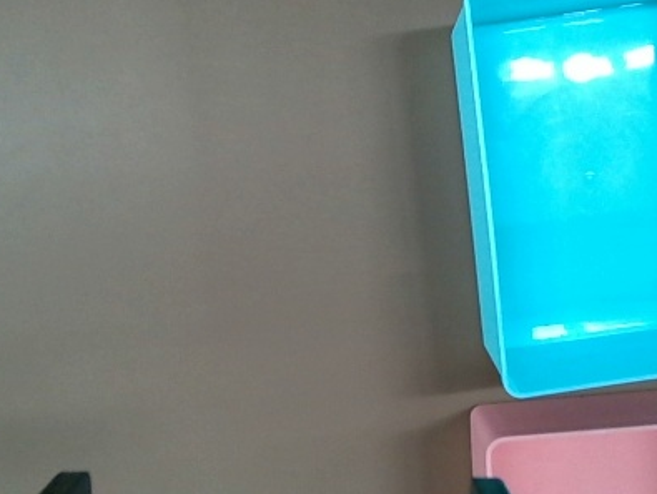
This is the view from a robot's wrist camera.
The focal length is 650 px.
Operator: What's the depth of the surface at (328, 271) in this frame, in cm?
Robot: Roughly 59.4cm from the viewpoint.
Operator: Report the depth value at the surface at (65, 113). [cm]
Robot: Somewhere near 57.8cm.
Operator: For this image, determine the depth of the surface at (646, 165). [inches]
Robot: About 23.2in.
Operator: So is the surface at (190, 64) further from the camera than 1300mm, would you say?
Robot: no
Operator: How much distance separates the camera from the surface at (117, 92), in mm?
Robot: Its depth is about 577mm.
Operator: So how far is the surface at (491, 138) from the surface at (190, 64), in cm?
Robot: Best guess: 27.9cm.
